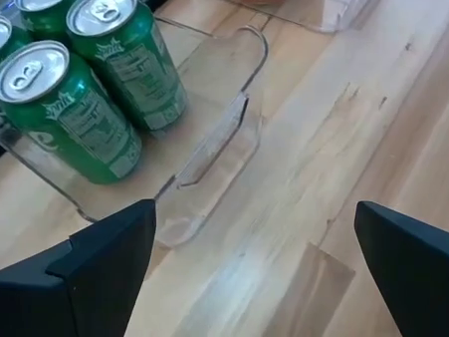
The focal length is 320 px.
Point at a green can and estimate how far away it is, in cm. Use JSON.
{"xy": [58, 107], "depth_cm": 21.3}
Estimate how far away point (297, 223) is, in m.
0.268
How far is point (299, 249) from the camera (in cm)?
25.8
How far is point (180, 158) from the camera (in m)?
0.315
